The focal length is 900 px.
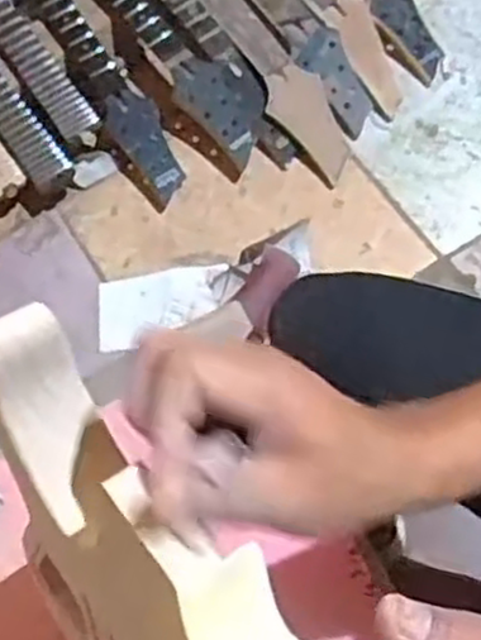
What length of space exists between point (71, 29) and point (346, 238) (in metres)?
0.52

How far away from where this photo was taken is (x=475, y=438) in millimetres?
383

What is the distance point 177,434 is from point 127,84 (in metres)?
1.05

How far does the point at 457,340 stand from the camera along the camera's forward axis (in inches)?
25.44

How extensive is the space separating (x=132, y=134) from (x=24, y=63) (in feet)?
0.64

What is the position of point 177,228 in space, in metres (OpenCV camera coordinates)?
(-0.088, -0.129, 1.271)

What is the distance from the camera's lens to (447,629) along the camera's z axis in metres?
0.24

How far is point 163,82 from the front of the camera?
134.7cm

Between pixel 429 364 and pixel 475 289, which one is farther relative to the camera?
pixel 475 289

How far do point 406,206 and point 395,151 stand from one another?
89mm

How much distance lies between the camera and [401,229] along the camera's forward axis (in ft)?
4.06

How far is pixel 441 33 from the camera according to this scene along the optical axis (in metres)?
1.33

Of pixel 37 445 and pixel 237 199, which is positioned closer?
pixel 37 445

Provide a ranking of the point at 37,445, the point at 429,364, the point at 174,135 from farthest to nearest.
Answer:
the point at 174,135 > the point at 429,364 > the point at 37,445

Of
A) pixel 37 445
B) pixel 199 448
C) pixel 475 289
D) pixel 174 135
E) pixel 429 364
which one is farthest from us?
pixel 174 135

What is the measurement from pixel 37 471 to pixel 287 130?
3.080ft

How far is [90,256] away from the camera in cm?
125.1

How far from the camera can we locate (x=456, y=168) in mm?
1257

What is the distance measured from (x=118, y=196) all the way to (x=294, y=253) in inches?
10.53

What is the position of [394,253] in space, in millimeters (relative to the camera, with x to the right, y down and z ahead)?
(209, -91, 1231)

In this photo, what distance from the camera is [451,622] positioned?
0.24m

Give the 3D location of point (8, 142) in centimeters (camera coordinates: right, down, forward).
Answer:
(-33.2, -25.4, 128.6)

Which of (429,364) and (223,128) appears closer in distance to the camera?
(429,364)
